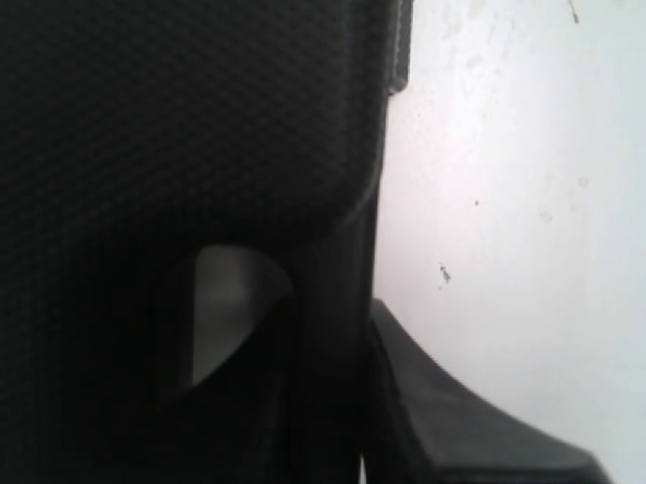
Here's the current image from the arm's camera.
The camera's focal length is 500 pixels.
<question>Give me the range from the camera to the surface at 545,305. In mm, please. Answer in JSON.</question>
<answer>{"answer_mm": 127}</answer>
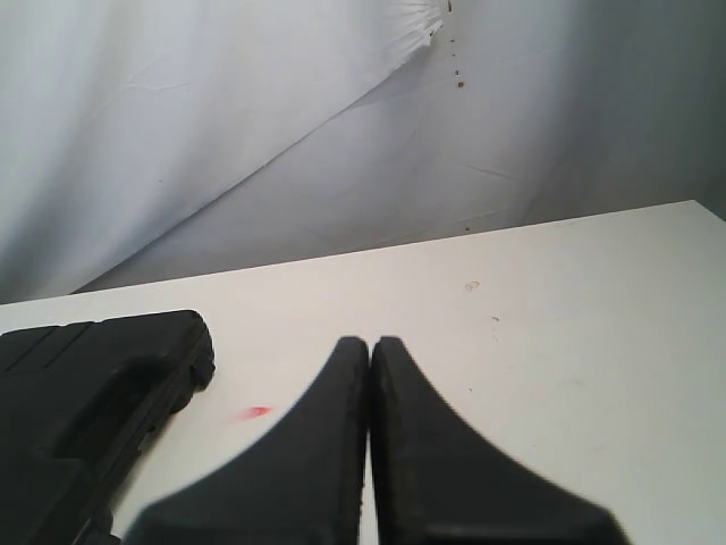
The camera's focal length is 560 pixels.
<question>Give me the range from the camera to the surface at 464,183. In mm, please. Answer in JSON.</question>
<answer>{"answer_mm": 951}</answer>
